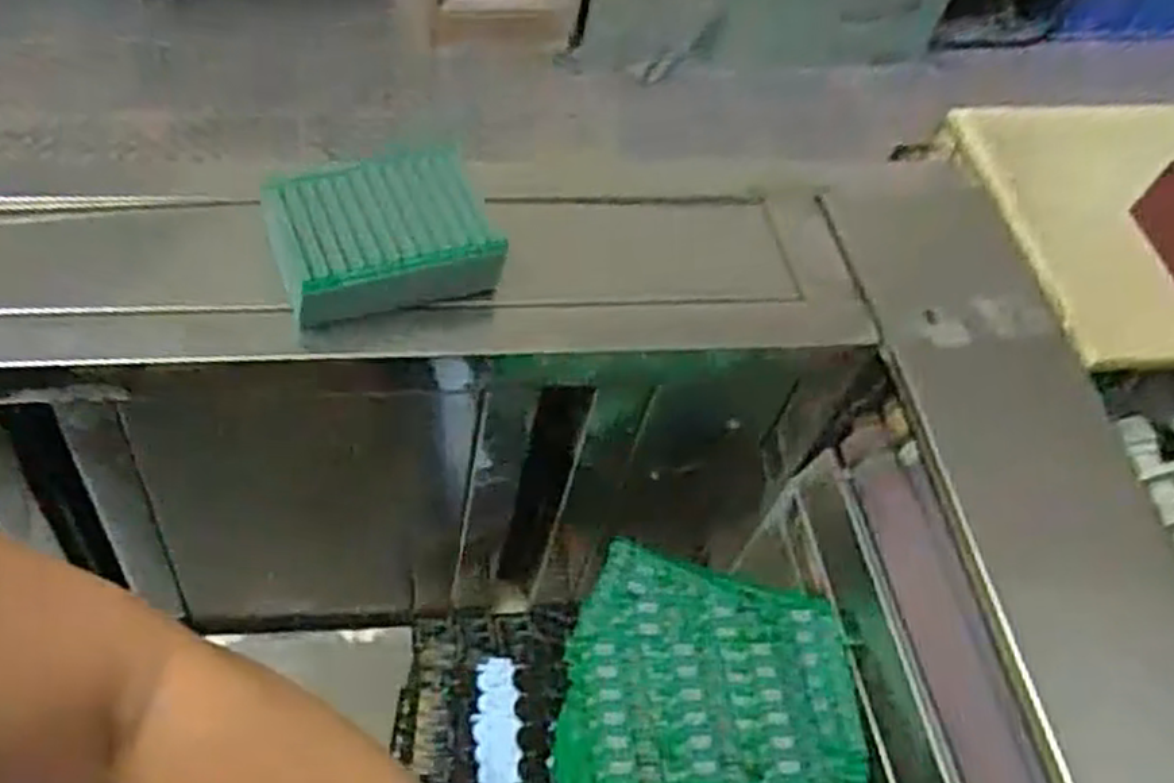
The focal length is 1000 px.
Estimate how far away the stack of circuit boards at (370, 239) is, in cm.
51.1
